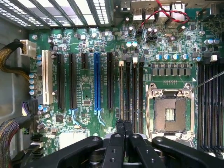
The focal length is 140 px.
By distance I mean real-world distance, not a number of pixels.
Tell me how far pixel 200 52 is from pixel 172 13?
0.256 ft

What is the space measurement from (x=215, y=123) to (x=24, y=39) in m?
0.322

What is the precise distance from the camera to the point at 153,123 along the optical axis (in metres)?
0.222

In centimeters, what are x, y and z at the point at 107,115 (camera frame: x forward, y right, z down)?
(22.7, -0.7, 5.0)

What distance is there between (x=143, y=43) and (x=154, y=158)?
181 mm

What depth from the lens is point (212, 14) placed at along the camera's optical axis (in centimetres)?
19.0

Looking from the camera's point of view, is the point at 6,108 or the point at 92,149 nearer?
the point at 92,149

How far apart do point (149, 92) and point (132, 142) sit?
13.1cm

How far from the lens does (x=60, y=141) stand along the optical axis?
225 mm

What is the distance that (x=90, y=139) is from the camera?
4.05 inches

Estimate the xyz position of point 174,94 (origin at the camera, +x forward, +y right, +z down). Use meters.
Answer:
(0.219, 0.101, 0.015)

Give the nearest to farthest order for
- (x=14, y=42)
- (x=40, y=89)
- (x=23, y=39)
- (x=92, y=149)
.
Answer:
(x=92, y=149), (x=14, y=42), (x=23, y=39), (x=40, y=89)

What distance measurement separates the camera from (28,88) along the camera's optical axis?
0.746 feet

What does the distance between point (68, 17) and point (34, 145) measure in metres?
0.206

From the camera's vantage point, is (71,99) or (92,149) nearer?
(92,149)

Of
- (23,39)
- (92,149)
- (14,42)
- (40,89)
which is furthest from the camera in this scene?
(40,89)

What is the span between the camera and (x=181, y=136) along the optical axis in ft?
0.718

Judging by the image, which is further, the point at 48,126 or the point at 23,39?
the point at 48,126

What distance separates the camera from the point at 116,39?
222mm

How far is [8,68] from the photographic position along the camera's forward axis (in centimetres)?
18.5

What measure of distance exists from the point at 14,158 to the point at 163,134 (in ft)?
0.780

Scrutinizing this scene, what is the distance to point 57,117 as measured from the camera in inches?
9.10

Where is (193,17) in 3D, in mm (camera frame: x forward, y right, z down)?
(212, 128, -106)
